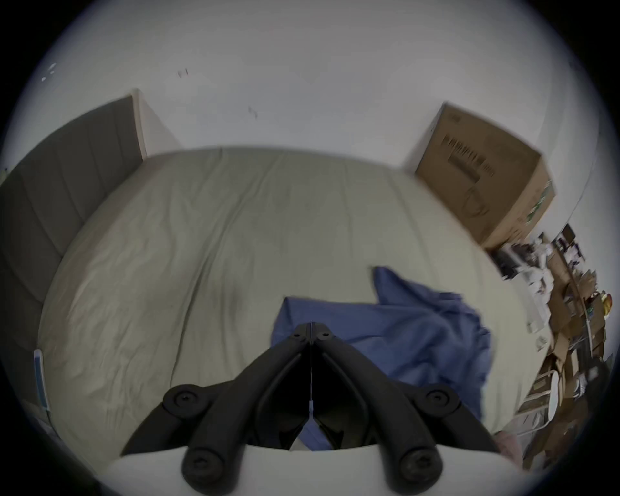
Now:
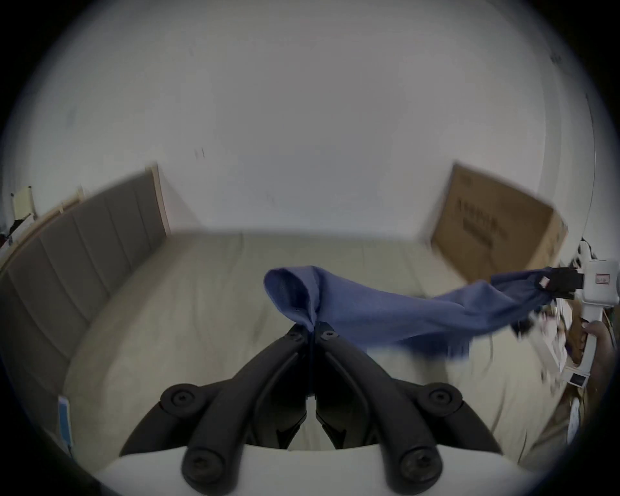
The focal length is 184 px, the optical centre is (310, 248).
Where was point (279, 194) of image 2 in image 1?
[262, 108]
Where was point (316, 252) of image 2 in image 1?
[298, 162]
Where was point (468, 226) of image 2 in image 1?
[454, 160]
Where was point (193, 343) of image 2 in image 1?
[163, 238]
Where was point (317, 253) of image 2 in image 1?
[298, 162]
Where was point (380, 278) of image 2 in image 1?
[363, 188]
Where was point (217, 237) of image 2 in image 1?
[196, 153]
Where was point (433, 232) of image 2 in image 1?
[418, 163]
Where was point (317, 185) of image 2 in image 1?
[302, 100]
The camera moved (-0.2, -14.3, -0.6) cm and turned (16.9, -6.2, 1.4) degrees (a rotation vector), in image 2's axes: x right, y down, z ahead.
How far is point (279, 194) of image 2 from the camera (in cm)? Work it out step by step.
Same point in image 1: (262, 108)
Lens distortion: too large to triangulate
Estimated depth ≈ 78.4 cm
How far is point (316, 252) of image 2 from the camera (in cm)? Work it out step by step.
Same point in image 1: (298, 162)
Lens distortion: too large to triangulate
Estimated depth ≈ 73.6 cm
